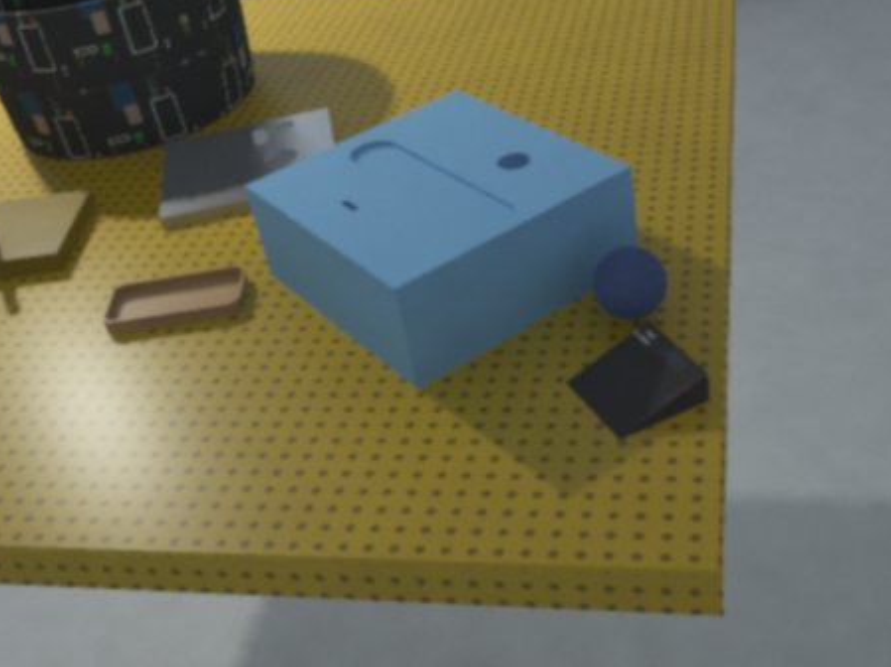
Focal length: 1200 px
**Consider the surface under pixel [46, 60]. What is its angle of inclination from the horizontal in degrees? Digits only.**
88

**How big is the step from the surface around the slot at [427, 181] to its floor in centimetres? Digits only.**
0.4

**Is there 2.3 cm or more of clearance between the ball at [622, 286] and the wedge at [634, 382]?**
no

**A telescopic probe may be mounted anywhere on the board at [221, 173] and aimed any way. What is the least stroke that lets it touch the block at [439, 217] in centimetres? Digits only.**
6.2

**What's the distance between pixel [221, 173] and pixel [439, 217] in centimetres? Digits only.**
28.8

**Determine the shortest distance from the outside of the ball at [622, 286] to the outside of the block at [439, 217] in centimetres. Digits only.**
1.5

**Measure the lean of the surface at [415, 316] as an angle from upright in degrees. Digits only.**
0

